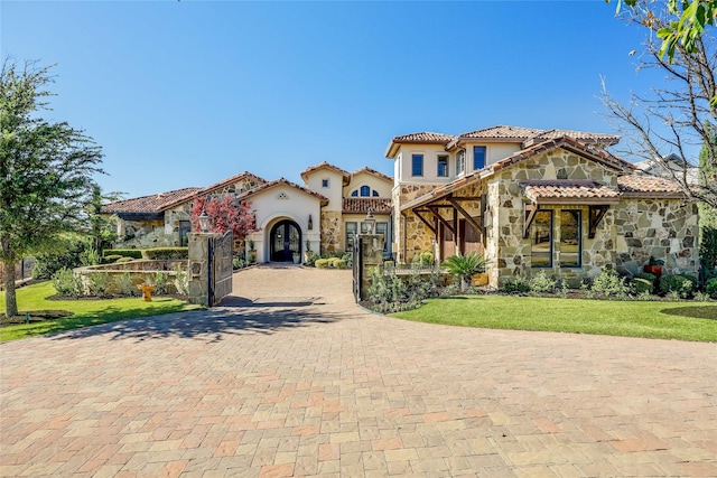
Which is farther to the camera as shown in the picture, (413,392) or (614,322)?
(614,322)

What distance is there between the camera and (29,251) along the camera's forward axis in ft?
33.0

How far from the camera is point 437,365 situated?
18.4ft

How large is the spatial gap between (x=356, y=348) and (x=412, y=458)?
341cm

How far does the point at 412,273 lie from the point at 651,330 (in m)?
6.59

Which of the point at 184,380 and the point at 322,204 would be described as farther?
the point at 322,204

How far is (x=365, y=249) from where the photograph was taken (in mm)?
11547

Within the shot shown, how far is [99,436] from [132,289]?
1069 centimetres

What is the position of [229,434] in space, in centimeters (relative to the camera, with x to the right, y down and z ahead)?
(-129, 196, 371)

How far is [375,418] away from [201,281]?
8.56 m

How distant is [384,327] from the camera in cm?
830

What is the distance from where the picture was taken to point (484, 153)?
19328 mm

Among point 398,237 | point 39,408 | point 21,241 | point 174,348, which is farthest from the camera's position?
point 398,237

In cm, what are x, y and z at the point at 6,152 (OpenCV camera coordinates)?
(-884, -217, 934)

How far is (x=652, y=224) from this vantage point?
13047mm

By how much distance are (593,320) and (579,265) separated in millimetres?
4957

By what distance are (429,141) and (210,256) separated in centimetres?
1486

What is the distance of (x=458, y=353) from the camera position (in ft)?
20.4

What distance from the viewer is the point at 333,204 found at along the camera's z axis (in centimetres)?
2633

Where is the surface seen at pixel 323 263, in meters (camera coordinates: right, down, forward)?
(-2.10, 1.47, 22.16)

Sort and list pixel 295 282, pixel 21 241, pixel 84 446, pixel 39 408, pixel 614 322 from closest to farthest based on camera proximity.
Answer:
1. pixel 84 446
2. pixel 39 408
3. pixel 614 322
4. pixel 21 241
5. pixel 295 282

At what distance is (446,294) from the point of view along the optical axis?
11805 mm

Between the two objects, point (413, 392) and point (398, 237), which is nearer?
point (413, 392)
